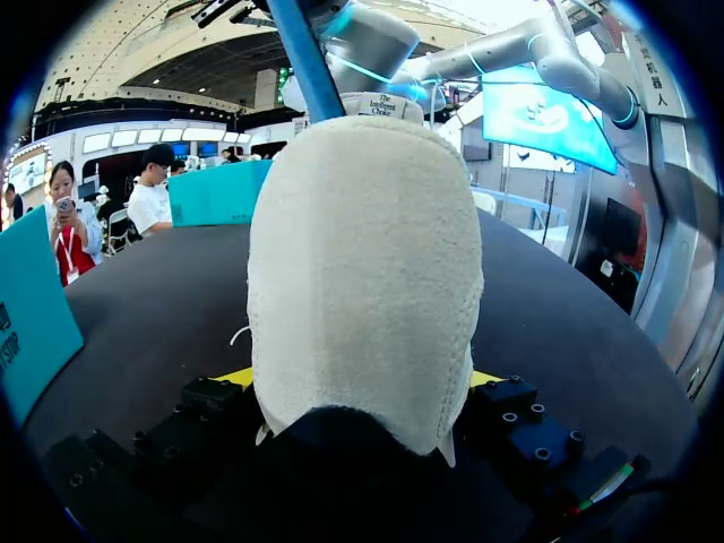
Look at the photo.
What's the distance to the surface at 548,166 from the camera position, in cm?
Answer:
255.8 cm
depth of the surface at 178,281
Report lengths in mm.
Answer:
232 mm
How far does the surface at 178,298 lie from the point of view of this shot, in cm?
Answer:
19.8 cm
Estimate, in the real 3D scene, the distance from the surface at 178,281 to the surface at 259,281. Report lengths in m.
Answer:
0.259 m
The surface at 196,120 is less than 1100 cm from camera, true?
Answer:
Yes
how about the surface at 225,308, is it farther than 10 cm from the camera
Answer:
Yes
